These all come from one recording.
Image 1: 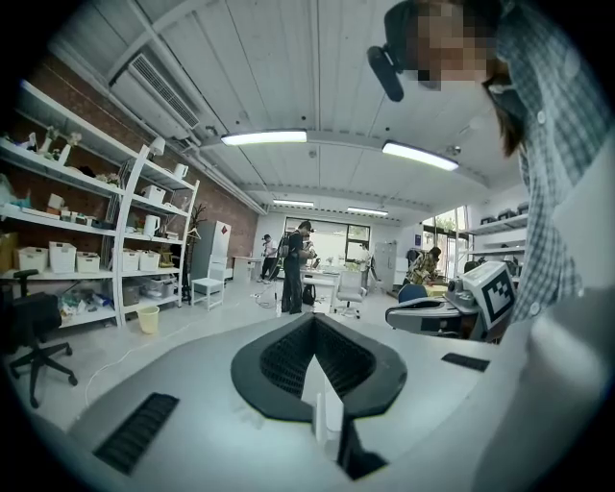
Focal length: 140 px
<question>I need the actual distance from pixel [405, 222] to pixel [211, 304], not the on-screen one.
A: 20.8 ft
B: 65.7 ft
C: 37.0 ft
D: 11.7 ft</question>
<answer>A</answer>
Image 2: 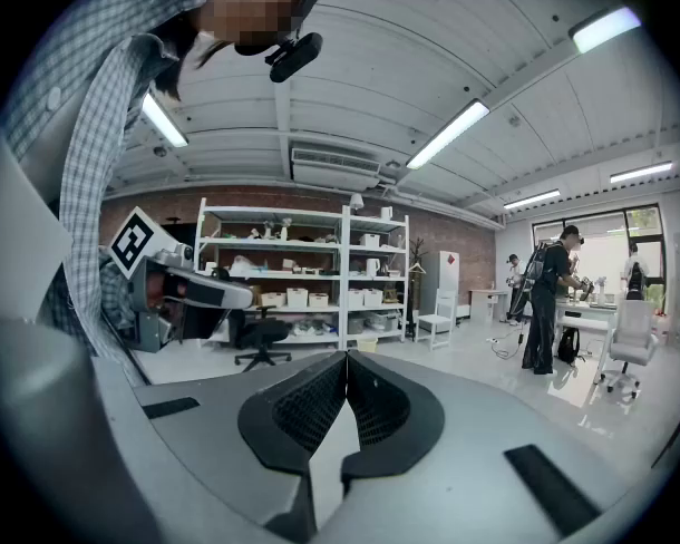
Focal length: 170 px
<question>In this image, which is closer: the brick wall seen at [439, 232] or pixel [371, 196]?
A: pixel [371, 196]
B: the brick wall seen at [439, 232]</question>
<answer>A</answer>
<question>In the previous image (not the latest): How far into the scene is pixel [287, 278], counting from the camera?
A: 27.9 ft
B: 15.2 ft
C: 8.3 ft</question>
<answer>C</answer>
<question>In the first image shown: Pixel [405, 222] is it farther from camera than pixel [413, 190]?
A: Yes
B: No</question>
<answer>A</answer>
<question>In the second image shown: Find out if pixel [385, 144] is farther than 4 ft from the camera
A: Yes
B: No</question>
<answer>A</answer>
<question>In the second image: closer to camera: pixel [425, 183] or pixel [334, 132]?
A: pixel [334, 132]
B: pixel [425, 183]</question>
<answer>A</answer>
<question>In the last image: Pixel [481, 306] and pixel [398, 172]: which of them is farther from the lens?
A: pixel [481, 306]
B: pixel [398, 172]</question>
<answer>A</answer>
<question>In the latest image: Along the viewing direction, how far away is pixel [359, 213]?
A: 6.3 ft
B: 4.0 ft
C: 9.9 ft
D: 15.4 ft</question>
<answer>C</answer>
